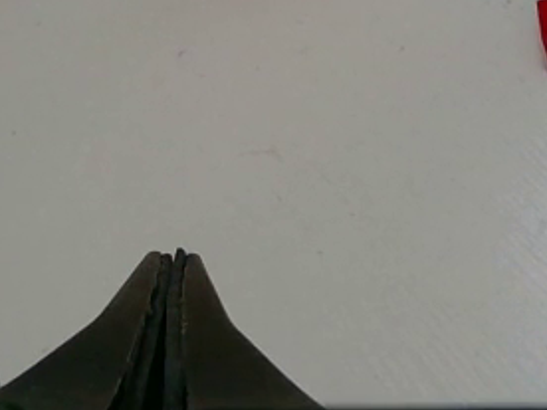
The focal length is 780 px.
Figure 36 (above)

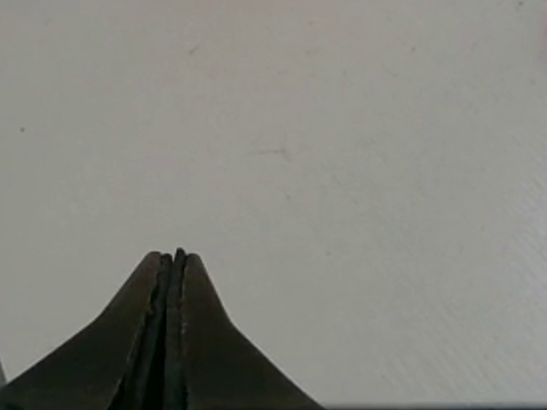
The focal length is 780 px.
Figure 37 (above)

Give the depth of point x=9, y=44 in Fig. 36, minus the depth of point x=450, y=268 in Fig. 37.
0.205m
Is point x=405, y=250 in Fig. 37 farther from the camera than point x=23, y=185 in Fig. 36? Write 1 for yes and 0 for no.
0
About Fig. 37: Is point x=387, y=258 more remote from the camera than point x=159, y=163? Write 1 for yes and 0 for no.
0
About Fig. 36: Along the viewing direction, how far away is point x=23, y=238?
0.476m
